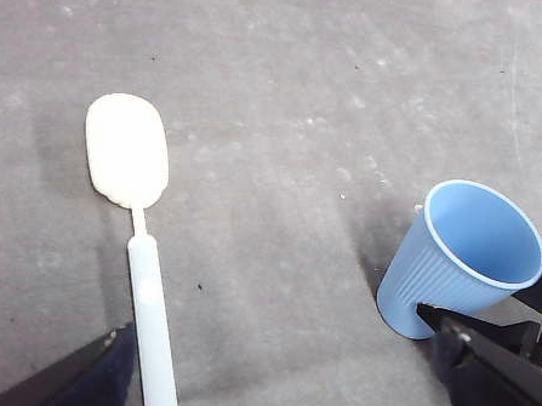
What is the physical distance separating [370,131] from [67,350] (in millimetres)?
353

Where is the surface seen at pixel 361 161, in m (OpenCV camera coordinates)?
(0.086, -0.039, 0.521)

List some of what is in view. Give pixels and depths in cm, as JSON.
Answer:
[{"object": "cup brush", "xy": [148, 301], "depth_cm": 34.7}]

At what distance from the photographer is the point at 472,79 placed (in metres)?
0.673

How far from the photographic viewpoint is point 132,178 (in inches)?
14.89

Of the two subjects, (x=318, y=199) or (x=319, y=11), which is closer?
(x=318, y=199)

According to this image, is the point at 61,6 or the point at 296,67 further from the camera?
the point at 296,67

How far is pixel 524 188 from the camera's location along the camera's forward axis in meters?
0.575

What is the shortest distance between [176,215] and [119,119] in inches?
3.16

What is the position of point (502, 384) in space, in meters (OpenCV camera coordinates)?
(0.042, 0.033, 0.098)

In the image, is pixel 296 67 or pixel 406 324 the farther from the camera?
pixel 296 67

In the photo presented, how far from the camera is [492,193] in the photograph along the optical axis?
37.2 cm

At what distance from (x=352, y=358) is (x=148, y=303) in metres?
0.149

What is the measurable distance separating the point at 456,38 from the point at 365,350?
19.31 inches

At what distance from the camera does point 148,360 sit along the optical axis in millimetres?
329

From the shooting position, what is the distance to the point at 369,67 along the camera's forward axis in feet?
2.036

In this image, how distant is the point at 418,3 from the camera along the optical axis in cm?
74.7

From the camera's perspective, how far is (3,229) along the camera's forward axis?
0.365 metres
